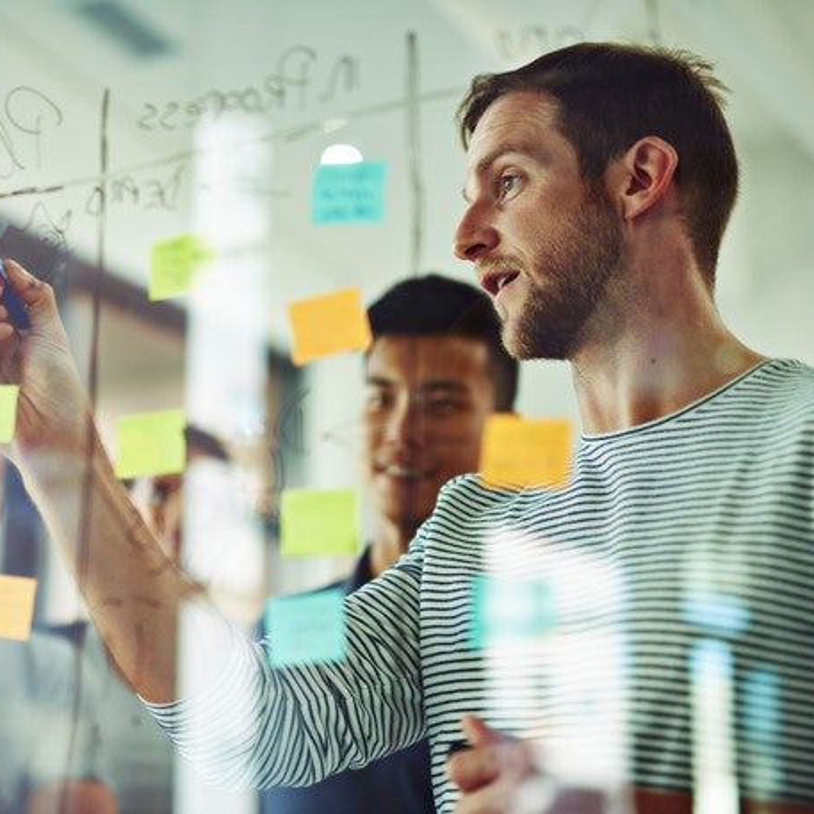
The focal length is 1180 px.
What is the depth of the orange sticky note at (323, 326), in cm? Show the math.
Edges: (290, 334), (366, 315)
Real size ≈ 7.8 cm
Size in pixels = √((366 - 290)² + (334 - 315)²) = 78 px
Depth = focal length · real size / size in pixels = 1180 · 7.8 / 78 = 118.0 cm
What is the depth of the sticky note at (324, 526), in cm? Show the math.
Edges: (279, 522), (359, 522)
Real size ≈ 7.7 cm
Size in pixels = 359 - 279 = 80 px
Depth = focal length · real size / size in pixels = 1180 · 7.7 / 80 = 113.6 cm
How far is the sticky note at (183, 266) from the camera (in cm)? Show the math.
Edges: (180, 234), (179, 297)
Real size ≈ 6.7 cm
Size in pixels = √((180 - 179)² + (297 - 234)²) = 63 px
Depth = focal length · real size / size in pixels = 1180 · 6.7 / 63 = 125.5 cm
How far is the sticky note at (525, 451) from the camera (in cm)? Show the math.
Edges: (480, 451), (572, 451)
Real size ≈ 8.1 cm
Size in pixels = 572 - 480 = 92 px
Depth = focal length · real size / size in pixels = 1180 · 8.1 / 92 = 103.9 cm
